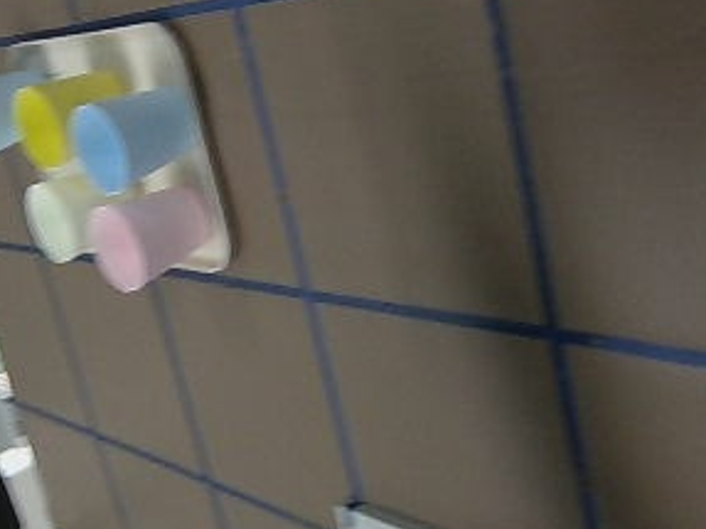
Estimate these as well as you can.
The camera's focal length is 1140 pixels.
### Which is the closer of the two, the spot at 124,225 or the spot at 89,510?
spot at 124,225

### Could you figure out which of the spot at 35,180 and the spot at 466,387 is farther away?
spot at 35,180

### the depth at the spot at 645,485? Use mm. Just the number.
737

